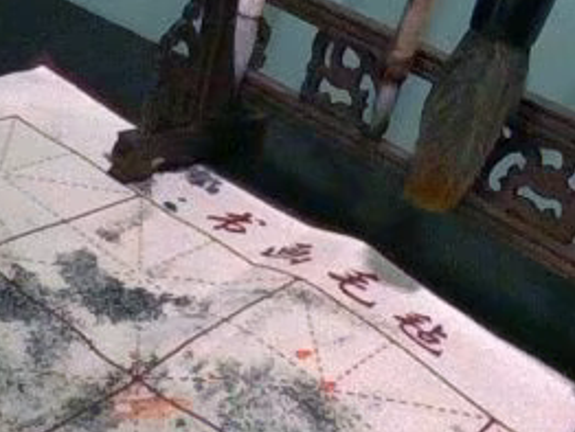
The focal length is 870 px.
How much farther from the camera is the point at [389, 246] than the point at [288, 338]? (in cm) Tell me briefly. Estimated 8.7 centimetres.
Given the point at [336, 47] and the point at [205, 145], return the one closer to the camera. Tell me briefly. Going with the point at [336, 47].
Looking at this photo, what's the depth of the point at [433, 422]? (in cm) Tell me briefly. Maybe 32.8 centimetres.
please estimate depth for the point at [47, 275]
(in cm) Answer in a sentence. The camera is 35.5 centimetres from the point at [47, 275].
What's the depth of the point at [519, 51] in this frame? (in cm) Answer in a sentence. I'd estimate 32.3 centimetres.
